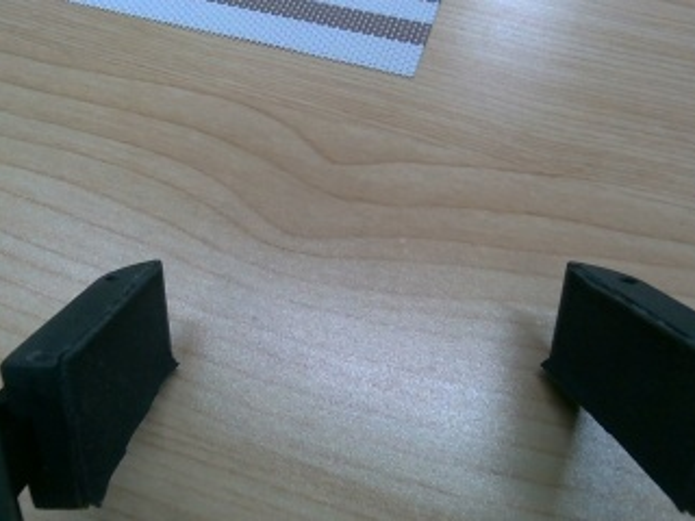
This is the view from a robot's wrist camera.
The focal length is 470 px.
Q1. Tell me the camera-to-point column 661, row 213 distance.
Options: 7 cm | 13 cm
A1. 13 cm

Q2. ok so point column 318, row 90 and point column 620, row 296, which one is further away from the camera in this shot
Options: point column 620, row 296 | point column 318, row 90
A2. point column 318, row 90

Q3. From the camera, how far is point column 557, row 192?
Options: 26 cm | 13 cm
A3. 13 cm

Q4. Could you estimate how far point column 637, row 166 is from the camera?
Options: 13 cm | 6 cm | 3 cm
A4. 13 cm

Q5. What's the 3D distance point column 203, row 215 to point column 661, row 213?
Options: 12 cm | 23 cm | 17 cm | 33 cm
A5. 12 cm

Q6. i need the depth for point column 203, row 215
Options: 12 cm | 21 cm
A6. 12 cm

